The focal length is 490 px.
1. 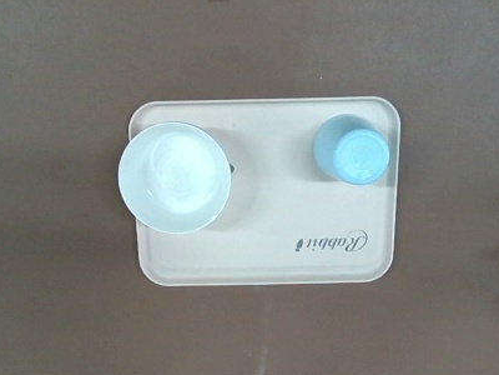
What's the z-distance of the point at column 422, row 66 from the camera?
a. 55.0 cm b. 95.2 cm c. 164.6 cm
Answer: a.
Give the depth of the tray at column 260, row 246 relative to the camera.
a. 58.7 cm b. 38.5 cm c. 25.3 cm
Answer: a.
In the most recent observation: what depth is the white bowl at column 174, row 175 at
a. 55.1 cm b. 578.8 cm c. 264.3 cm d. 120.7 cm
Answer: a.
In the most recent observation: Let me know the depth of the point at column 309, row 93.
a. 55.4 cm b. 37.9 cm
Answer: a.
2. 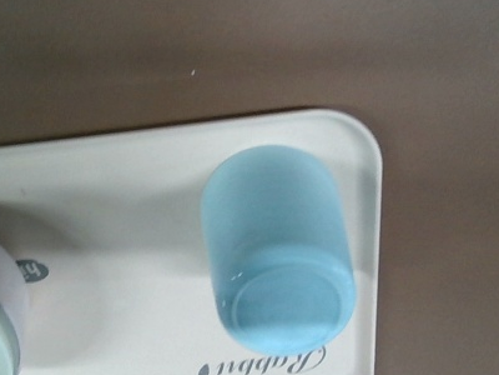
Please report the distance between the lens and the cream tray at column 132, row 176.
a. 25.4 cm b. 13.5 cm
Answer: a.
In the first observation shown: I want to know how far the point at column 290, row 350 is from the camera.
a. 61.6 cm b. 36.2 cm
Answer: a.
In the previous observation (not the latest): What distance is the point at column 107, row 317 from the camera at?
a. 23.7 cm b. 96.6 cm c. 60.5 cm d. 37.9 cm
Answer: c.
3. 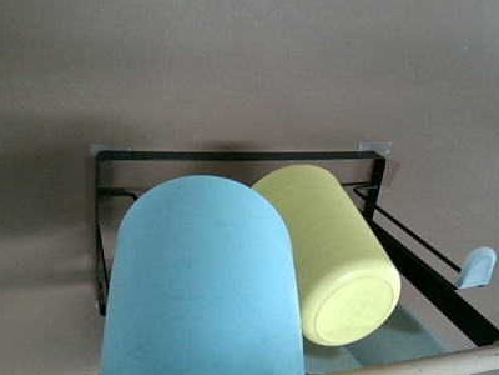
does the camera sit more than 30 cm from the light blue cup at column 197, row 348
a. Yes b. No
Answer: b.
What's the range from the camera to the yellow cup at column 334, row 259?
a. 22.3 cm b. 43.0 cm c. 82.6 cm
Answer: a.
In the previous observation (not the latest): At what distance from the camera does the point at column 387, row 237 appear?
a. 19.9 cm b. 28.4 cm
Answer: b.
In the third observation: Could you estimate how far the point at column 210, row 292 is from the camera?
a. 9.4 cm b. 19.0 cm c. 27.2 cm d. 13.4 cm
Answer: d.
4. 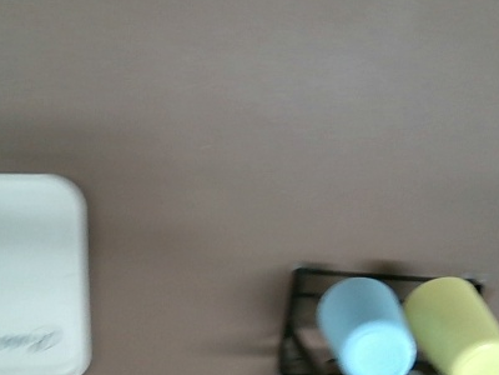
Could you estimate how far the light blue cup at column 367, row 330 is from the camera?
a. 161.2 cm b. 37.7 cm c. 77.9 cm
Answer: b.
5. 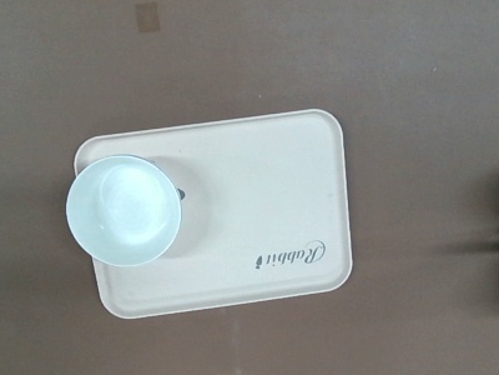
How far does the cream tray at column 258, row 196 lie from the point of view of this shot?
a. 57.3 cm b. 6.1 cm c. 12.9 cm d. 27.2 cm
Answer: a.
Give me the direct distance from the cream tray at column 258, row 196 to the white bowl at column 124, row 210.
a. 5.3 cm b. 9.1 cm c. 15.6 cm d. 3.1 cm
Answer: c.
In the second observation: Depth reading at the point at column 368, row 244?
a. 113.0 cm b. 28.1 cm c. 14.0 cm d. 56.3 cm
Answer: b.
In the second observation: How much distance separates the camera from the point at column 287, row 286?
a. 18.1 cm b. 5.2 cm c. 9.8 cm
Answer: a.
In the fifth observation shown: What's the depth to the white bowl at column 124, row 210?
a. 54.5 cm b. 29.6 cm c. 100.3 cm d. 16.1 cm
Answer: a.
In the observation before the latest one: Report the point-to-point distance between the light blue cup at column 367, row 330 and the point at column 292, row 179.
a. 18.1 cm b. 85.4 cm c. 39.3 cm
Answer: a.
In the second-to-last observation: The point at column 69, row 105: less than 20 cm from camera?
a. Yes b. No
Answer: b.
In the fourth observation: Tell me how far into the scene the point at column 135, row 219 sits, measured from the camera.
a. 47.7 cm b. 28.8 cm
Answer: a.
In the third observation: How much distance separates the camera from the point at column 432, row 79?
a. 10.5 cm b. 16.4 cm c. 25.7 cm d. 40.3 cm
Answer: d.
